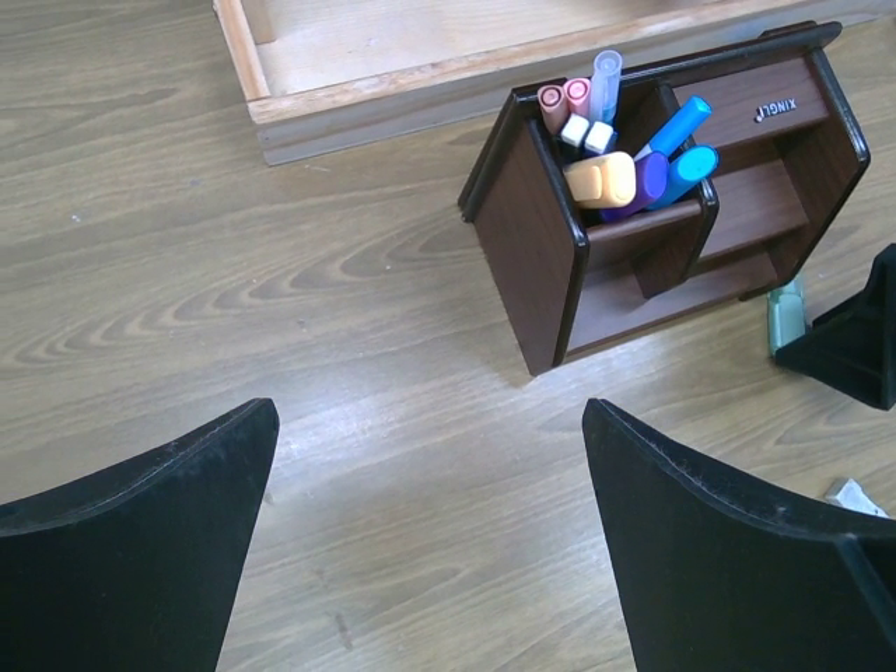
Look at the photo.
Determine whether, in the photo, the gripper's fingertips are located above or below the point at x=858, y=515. In the photo, the gripper's fingertips are above the point at x=858, y=515.
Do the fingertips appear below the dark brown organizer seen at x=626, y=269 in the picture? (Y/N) Y.
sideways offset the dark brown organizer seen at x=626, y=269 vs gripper Roughly 12.1 cm to the right for the dark brown organizer seen at x=626, y=269.
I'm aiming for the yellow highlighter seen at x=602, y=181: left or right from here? I'm going with right.
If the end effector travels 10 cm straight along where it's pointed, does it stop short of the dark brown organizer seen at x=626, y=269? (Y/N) Y
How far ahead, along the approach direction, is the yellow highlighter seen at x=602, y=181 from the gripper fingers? Something like 12.9 cm.
